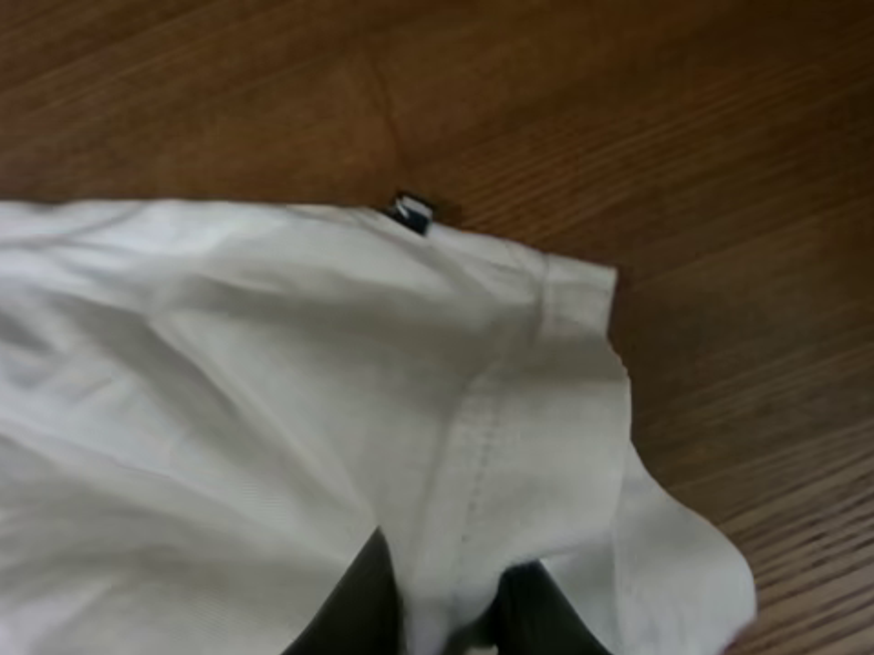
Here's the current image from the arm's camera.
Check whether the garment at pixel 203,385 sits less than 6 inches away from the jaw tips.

yes

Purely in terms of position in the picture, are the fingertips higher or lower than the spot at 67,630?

higher

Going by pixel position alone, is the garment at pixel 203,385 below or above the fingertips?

above

